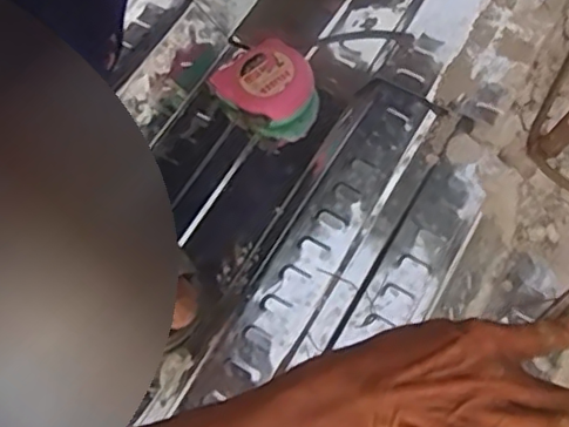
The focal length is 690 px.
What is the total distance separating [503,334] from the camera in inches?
15.46

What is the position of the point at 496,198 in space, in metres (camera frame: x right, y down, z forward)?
(0.176, -0.012, 0.555)

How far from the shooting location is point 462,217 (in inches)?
21.51

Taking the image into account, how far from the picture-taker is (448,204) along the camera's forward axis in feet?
1.816

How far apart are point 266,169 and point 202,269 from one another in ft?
0.355

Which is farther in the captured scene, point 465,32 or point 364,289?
point 465,32

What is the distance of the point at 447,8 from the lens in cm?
60.9

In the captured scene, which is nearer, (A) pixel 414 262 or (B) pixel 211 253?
(A) pixel 414 262

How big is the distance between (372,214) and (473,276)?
9.6 centimetres

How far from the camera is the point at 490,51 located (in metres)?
0.586

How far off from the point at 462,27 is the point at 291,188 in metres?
0.215

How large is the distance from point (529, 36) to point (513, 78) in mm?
46

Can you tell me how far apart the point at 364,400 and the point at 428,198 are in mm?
217

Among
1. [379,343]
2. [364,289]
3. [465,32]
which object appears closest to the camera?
[379,343]

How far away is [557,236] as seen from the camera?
57.0 cm

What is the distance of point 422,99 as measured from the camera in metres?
0.584

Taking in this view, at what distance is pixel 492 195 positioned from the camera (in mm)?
551

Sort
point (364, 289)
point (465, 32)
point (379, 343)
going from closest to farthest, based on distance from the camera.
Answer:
1. point (379, 343)
2. point (364, 289)
3. point (465, 32)

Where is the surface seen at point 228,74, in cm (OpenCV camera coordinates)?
(-5.1, -12.8, 62.8)

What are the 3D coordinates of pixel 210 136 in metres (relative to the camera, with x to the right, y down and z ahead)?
(-0.069, -0.075, 0.665)

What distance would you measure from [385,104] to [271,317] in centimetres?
20.3

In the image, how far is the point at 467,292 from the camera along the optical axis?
0.553 meters

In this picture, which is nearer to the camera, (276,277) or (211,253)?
(276,277)
